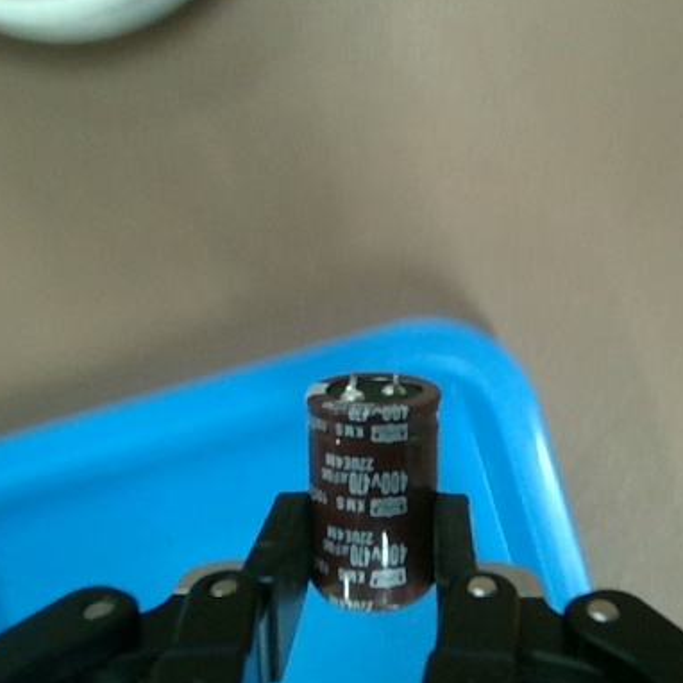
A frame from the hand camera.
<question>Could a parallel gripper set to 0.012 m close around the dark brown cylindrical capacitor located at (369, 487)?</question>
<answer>No</answer>
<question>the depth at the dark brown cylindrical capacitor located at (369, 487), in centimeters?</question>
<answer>Approx. 14.7 cm</answer>
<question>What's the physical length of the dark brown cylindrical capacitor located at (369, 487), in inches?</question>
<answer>Approx. 2.0 in</answer>
